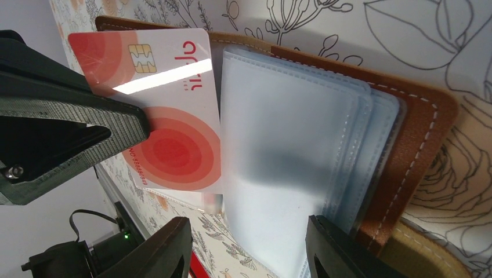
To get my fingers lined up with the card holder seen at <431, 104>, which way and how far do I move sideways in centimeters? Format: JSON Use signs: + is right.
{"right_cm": 4.2}
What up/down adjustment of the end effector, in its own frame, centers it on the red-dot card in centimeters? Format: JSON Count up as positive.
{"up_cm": 5.6}
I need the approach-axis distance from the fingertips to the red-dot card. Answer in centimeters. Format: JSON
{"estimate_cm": 2.8}
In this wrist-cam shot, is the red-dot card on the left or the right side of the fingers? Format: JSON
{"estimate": "left"}
